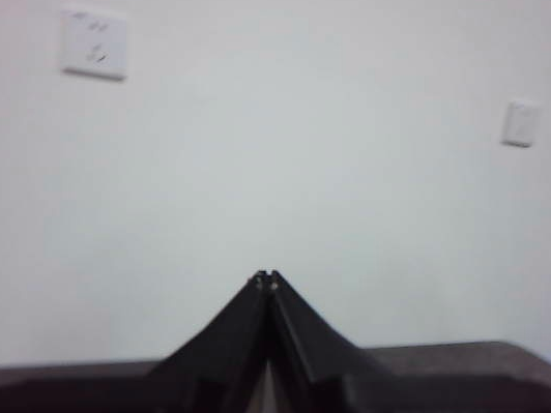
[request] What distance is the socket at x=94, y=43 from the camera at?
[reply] In this image, the depth of the socket at x=94, y=43 is roughly 69.9cm.
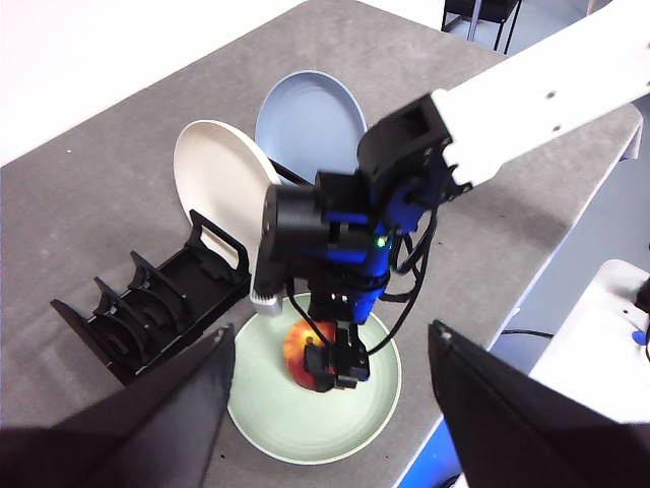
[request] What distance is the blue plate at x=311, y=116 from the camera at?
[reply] In this image, the depth of the blue plate at x=311, y=116 is roughly 65.9cm.
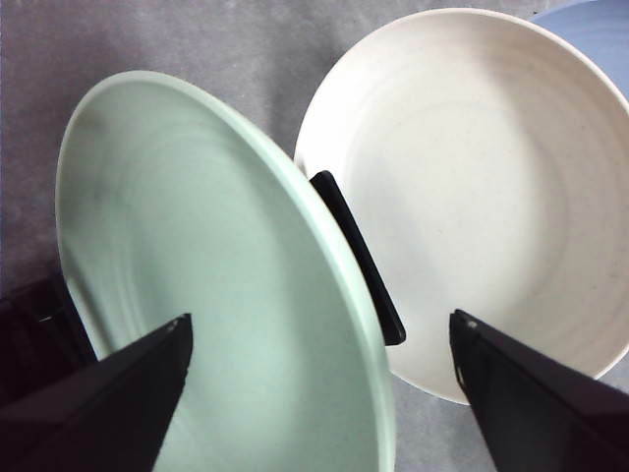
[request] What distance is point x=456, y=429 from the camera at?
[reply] In this image, the depth of point x=456, y=429 is roughly 32.2cm.
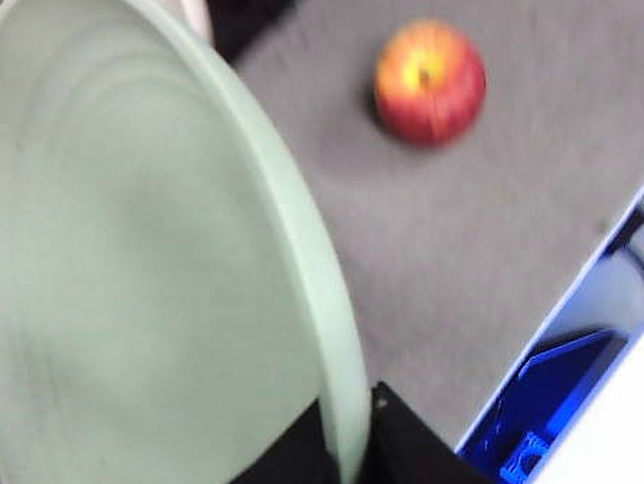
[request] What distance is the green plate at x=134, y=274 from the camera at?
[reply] In this image, the depth of the green plate at x=134, y=274 is roughly 18.4cm.
